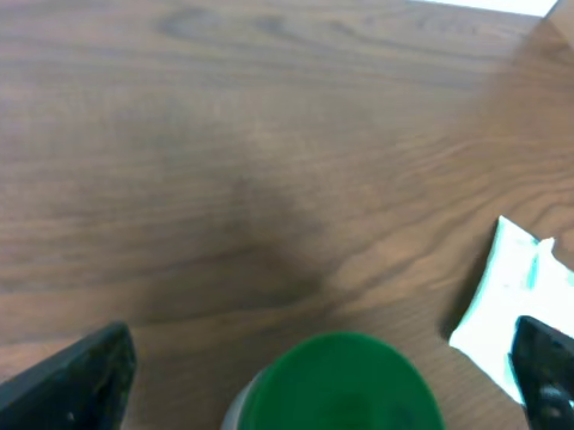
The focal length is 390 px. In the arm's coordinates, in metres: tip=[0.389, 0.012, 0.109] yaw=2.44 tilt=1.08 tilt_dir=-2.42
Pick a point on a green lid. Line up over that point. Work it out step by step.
Green lid: pixel (341, 384)
Spot straight below the gripper: (285, 384)
Error right in the picture ≈ 0.018 m
Error up in the picture ≈ 0.002 m
Picture right, in the arm's axes = (cos(yaw), sin(yaw)) = (cos(2.44), sin(2.44)) = (-0.764, 0.645)
Picture up, in the arm's axes = (-sin(yaw), cos(yaw)) = (-0.645, -0.764)
Move = error right × picture right + error up × picture up = 0.018 × (-0.764, 0.645) + 0.002 × (-0.645, -0.764) = (-0.015, 0.010) m
Goal = tip + move = (0.389, 0.012) + (-0.015, 0.010) = (0.374, 0.022) m
Distance to move = √((-0.015)² + 0.010²) = 0.018 m
Lined up already (within 0.02 m)? 0.018 < 0.02, so yes
